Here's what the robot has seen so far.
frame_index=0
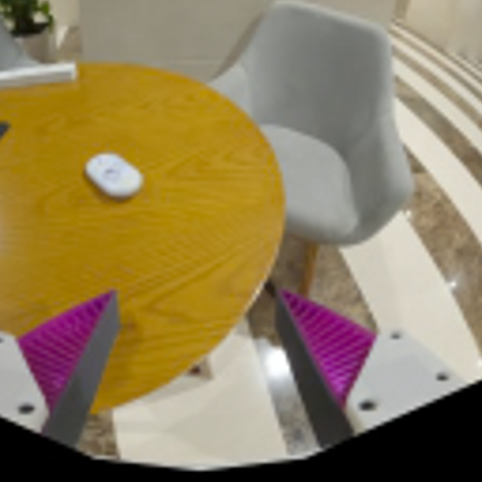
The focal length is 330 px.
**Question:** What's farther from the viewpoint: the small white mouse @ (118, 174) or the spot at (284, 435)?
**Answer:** spot at (284, 435)

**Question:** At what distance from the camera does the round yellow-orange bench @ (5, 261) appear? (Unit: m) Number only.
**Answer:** 0.350

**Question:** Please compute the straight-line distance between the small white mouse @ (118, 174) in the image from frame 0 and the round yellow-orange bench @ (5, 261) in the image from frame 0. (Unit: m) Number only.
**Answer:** 0.206

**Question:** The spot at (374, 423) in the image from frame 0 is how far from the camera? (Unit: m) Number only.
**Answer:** 0.070

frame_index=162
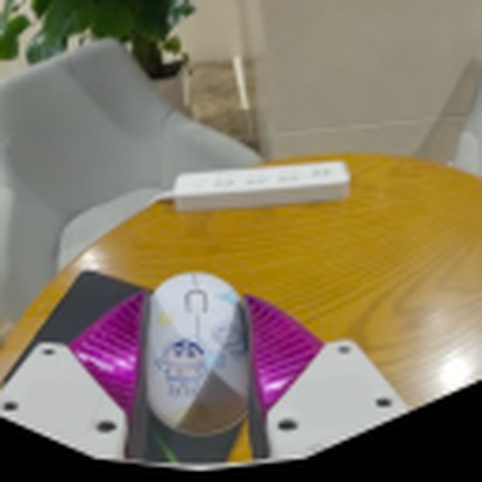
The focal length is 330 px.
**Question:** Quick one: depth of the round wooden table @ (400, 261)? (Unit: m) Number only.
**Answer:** 0.353

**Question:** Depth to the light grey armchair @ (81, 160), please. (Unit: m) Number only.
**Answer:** 0.866

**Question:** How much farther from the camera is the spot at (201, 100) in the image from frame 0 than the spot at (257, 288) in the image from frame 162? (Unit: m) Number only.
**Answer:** 0.286

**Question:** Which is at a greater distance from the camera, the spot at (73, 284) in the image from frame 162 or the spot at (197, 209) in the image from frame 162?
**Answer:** spot at (197, 209) in the image from frame 162

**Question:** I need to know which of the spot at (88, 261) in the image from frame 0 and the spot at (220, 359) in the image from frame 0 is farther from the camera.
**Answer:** spot at (220, 359) in the image from frame 0

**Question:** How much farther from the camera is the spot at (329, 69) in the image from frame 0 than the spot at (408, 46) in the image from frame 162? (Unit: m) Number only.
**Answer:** 0.331

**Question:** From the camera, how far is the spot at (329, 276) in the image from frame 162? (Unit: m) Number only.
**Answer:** 0.355

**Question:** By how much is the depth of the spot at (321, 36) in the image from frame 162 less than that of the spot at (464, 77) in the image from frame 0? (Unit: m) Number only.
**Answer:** 3.379

